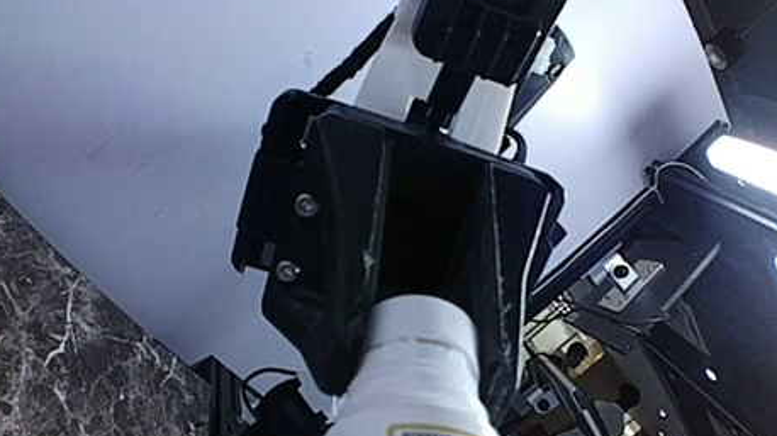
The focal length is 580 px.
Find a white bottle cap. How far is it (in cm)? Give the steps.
Location: (421, 318)
Endpoints: (373, 317), (475, 342)
Size in the image = √((475 - 373)² + (342 - 317)²) = 105 px
Physical size ≈ 2.1 cm
Distance = focal length × physical size / size in the image = 580 × 2.1 / 105 = 11.6 cm
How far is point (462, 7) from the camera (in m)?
0.147
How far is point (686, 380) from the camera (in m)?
5.493
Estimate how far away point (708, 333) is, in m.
4.931
